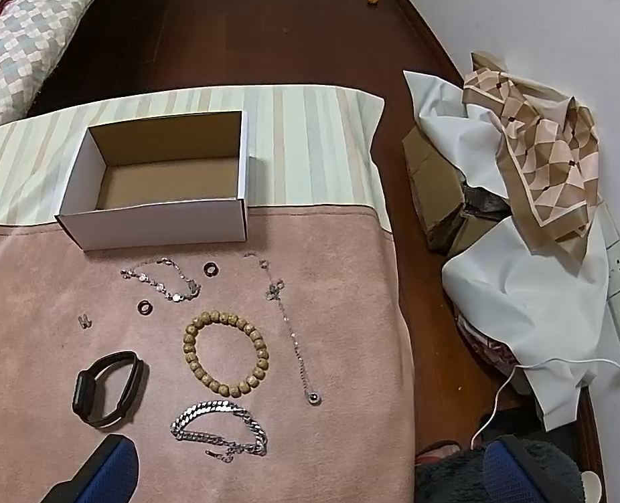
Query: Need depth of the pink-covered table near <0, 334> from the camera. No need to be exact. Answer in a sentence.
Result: I'd say 34 centimetres.
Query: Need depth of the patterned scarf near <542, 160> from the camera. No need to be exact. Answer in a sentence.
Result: I'd say 72 centimetres.
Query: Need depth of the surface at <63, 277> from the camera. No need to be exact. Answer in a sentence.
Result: I'd say 38 centimetres.
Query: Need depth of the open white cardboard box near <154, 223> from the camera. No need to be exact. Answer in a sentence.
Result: I'd say 37 centimetres.
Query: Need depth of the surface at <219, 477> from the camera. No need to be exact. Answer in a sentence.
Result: I'd say 30 centimetres.
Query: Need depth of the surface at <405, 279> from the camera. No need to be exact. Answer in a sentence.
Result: I'd say 91 centimetres.
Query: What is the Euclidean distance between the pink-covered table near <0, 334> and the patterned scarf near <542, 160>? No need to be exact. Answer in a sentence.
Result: The distance is about 92 centimetres.
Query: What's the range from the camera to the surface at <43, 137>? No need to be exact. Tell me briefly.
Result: 48 centimetres from the camera.
